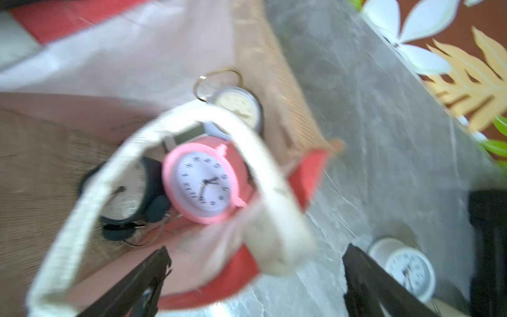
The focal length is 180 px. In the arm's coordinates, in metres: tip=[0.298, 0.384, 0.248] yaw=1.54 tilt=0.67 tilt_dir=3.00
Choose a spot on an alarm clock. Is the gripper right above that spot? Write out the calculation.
Alarm clock: at (404, 262)
Where the gripper would land: (242, 214)
Error right in the image ~ 0.273 m
Error up in the image ~ -0.069 m
Image right, in the arm's axes = (cos(yaw), sin(yaw)) = (cos(1.54), sin(1.54)) = (0.031, 1.000)
Image up, in the arm's axes = (-sin(yaw), cos(yaw)) = (-1.000, 0.031)
Move = error right * image right + error up * image up = 0.273 * (0.031, 1.000) + (-0.069) * (-1.000, 0.031) = (0.077, 0.271) m
New position = tip + move = (0.298, 0.384) + (0.077, 0.271) = (0.375, 0.655) m
Length of the move = sqrt(0.077**2 + 0.271**2) = 0.282 m
Lined up (within 0.02 m)? 0.282 >= 0.02, so no
